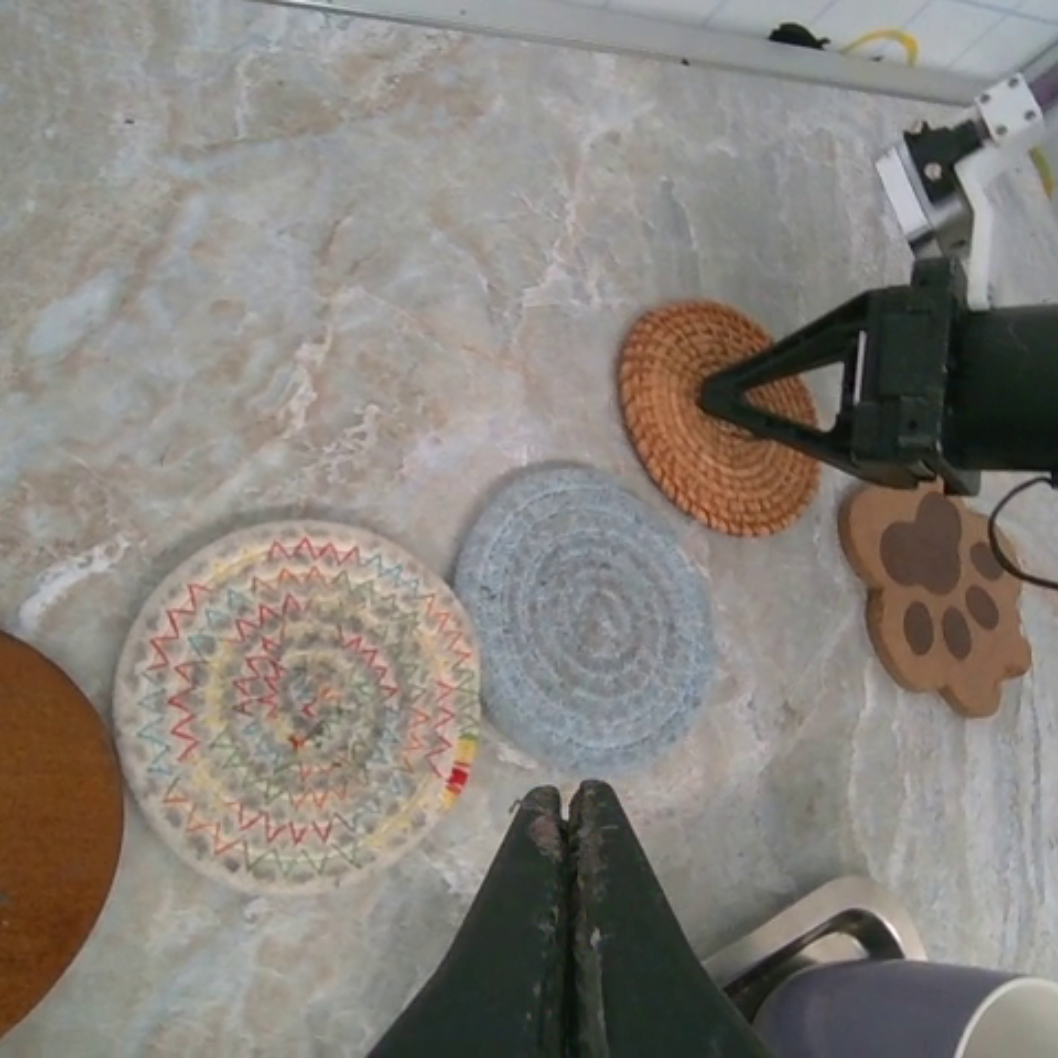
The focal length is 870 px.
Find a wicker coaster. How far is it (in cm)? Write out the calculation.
Pixel: (702, 452)
Edges: (667, 304), (755, 537)
Apparent size = √((755 − 667)² + (537 − 304)²) = 249 px
True size ≈ 10.4 cm
Depth = focal length × true size / apparent size = 870 × 10.4 / 249 = 36.3 cm
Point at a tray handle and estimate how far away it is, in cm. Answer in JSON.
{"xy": [823, 929], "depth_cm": 31.6}
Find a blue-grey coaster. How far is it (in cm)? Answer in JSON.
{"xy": [585, 620], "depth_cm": 30.3}
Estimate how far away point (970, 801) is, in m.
0.382
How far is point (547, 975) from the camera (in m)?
0.060
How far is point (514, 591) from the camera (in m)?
0.293
